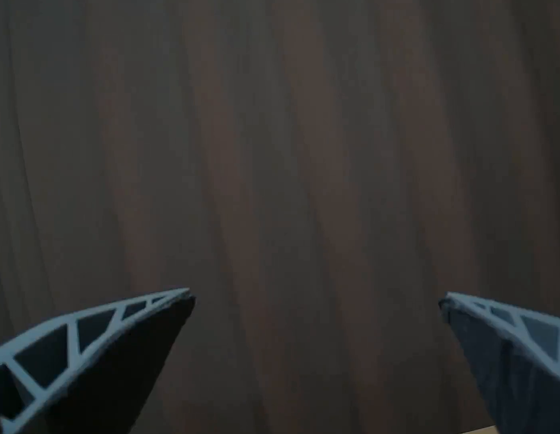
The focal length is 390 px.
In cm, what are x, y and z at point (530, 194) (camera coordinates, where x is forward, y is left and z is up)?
(79.1, -55.1, 4.5)

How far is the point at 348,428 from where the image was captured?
3.036 ft

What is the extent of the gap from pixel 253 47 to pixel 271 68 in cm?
6.6

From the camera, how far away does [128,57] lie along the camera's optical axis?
907 mm

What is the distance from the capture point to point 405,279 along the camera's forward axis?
33.86 inches

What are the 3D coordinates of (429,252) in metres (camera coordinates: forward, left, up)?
(0.839, -0.329, -0.083)

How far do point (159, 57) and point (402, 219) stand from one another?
0.68 meters

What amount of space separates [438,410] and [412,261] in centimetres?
37.2

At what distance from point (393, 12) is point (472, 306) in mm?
866

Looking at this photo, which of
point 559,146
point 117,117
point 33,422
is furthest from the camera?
point 117,117

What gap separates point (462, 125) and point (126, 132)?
2.540ft

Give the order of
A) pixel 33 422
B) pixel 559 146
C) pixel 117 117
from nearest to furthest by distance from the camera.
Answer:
pixel 33 422 < pixel 559 146 < pixel 117 117

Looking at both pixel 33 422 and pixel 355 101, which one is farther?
pixel 355 101

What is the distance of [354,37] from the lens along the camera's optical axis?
0.81 metres

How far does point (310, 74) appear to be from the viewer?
83.7 centimetres

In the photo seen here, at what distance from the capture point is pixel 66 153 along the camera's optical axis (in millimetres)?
951

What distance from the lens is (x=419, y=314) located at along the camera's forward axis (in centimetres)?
86.6

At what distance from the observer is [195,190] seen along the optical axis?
0.92 meters

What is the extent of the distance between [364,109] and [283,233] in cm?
33.3

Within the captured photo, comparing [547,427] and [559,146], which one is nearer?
[547,427]

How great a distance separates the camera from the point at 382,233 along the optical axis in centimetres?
85.4

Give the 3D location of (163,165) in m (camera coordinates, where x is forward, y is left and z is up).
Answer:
(0.922, 0.275, 0.119)

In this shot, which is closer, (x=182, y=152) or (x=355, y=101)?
(x=355, y=101)
